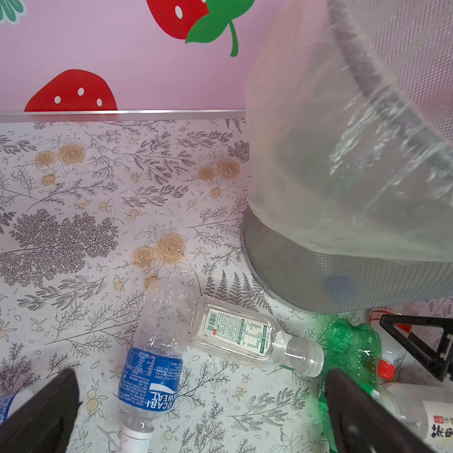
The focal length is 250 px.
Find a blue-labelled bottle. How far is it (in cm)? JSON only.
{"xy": [163, 337], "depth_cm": 28.0}
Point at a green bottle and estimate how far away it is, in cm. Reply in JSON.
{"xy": [352, 345], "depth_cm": 33.0}
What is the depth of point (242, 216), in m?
0.412
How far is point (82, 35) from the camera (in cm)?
36.7
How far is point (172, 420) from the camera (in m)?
0.300
